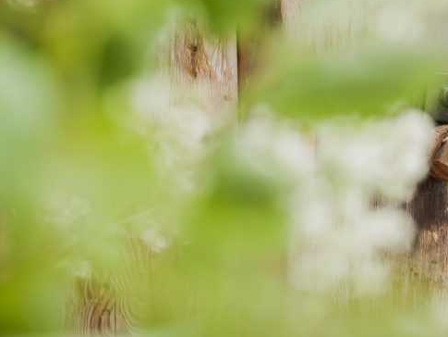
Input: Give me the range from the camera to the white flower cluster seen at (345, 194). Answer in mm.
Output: roughly 288 millimetres
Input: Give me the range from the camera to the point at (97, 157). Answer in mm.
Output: roughly 131 millimetres
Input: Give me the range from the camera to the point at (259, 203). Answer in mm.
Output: roughly 135 millimetres
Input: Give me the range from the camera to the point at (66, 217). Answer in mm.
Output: roughly 138 millimetres
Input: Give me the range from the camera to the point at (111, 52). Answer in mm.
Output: roughly 137 millimetres
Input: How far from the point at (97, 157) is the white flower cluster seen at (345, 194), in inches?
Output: roughly 7 inches
